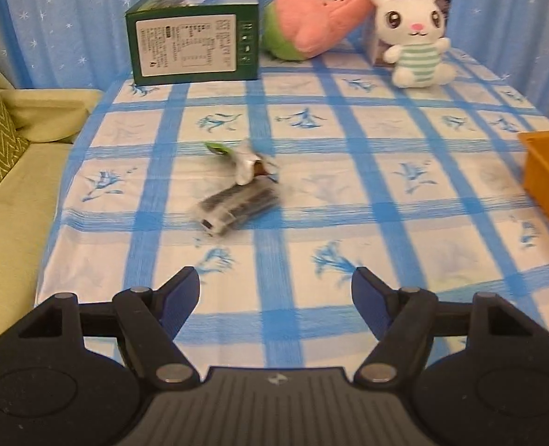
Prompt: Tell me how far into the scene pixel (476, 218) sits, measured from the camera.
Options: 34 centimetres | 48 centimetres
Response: 34 centimetres

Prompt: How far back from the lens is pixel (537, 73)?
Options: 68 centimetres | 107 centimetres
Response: 68 centimetres

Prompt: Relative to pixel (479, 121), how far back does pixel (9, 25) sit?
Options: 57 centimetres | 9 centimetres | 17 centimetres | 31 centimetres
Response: 31 centimetres

